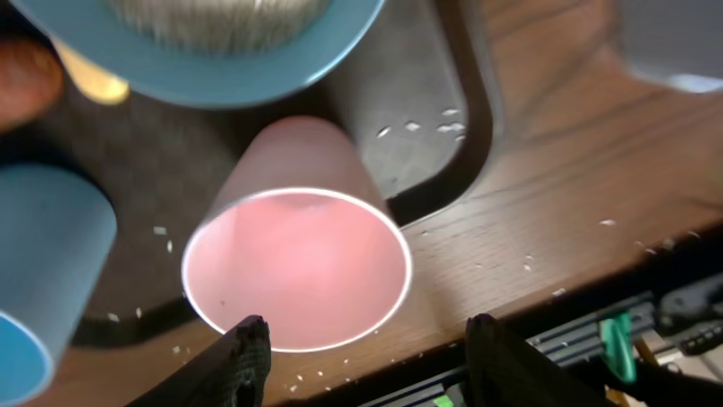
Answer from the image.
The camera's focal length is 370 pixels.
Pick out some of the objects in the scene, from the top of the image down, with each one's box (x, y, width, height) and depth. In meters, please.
- blue bowl: [11, 0, 373, 107], 0.116 m
- black tray: [32, 0, 468, 347], 0.178 m
- gray plastic object: [619, 0, 104, 93], 0.147 m
- wooden spoon: [51, 38, 79, 67], 0.150 m
- pink cup: [182, 116, 230, 236], 0.179 m
- blue cup: [0, 164, 116, 242], 0.149 m
- green plastic clip: [599, 312, 37, 71], 0.276 m

